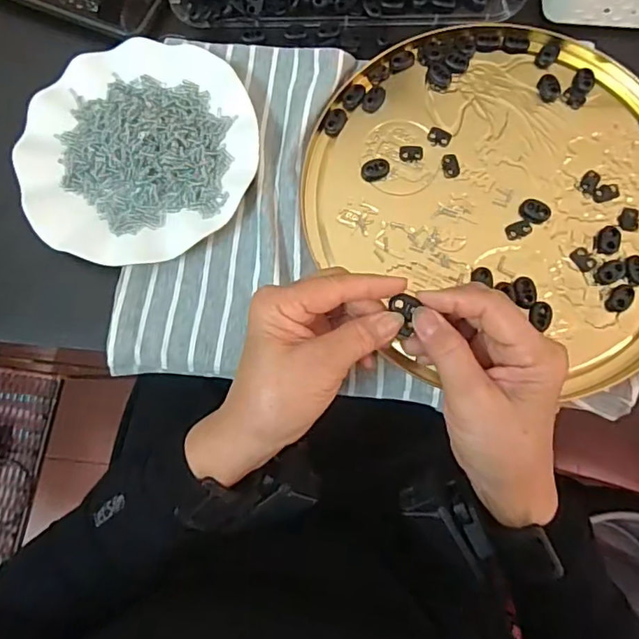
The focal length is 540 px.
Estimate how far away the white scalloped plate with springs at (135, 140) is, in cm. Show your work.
Opposite edges: (10, 157), (259, 155)
Physical size ≈ 19.4 cm
Apparent size = √((259 − 10)² + (157 − 155)²) = 249 px
Distance from the camera = focal length × physical size / apparent size = 540 × 19.4 / 249 = 42.1 cm
